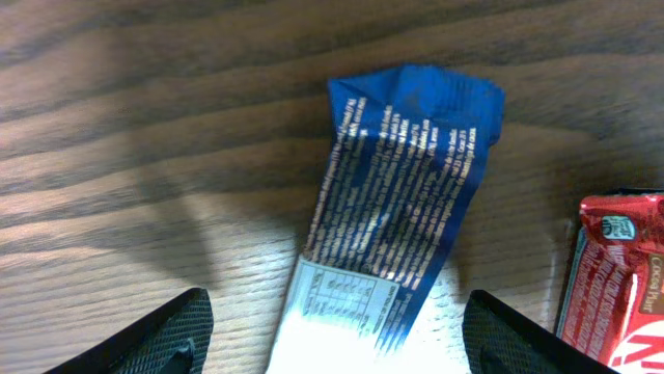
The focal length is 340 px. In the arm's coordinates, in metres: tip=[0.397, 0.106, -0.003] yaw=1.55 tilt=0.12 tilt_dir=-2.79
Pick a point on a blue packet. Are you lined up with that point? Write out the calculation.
Blue packet: at (418, 113)
Spot straight below the gripper: (331, 306)
Error right in the picture: about 0.019 m
Error up in the picture: about 0.054 m
Picture right, in the arm's axes = (cos(yaw), sin(yaw)) = (cos(1.55), sin(1.55)) = (0.021, 1.000)
Picture up, in the arm's axes = (-sin(yaw), cos(yaw)) = (-1.000, 0.021)
Move = error right * picture right + error up * picture up = 0.019 * (0.021, 1.000) + 0.054 * (-1.000, 0.021) = (-0.054, 0.020) m
Goal = tip + move = (0.397, 0.106) + (-0.054, 0.020) = (0.343, 0.126) m
Distance to move = sqrt((-0.054)^2 + 0.020^2) = 0.058 m
Lined up (within 0.02 m)? 0.058 >= 0.02, so no
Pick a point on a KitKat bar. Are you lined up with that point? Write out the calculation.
KitKat bar: at (612, 315)
Spot straight below the gripper: (331, 306)
Error right in the picture: about 0.071 m
Error up in the picture: about 0.006 m (measured in the arm's xy plane; from this camera angle, the point appears below the landing spot)
Picture right, in the arm's axes = (cos(yaw), sin(yaw)) = (cos(1.55), sin(1.55)) = (0.021, 1.000)
Picture up, in the arm's axes = (-sin(yaw), cos(yaw)) = (-1.000, 0.021)
Move = error right * picture right + error up * picture up = 0.071 * (0.021, 1.000) + 0.006 * (-1.000, 0.021) = (-0.005, 0.071) m
Goal = tip + move = (0.397, 0.106) + (-0.005, 0.071) = (0.392, 0.177) m
Distance to move = sqrt((-0.005)^2 + 0.071^2) = 0.071 m
Lined up (within 0.02 m)? 0.071 >= 0.02, so no
